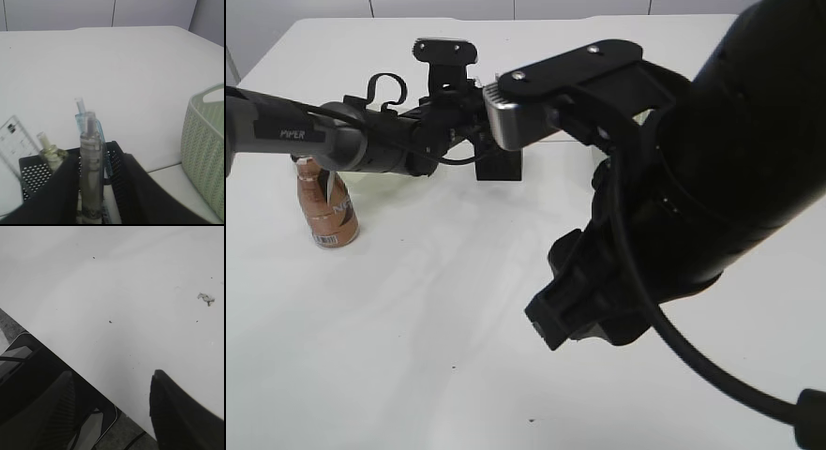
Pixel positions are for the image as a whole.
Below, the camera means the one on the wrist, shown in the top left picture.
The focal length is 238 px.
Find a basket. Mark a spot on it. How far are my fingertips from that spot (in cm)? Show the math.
Where the fingertips would meet: pixel (99, 171), depth: about 12.0 cm
Basket: pixel (219, 146), depth: about 22.7 cm
Ahead = object depth - fingertip depth = 22.7 - 12.0 = 10.7 cm
Right of the fingertips: about 11.4 cm
Down from the fingertips: about 0.4 cm
Distance = sqrt(ahead^2 + right^2 + down^2) = sqrt(10.7^2 + 11.4^2 + 0.4^2) = 15.6 cm
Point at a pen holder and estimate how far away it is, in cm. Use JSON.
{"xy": [37, 177], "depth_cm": 15.3}
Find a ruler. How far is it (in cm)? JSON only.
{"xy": [13, 146], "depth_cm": 13.5}
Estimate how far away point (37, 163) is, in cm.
15.2
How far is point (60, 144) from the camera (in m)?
0.32
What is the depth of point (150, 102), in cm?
43.3
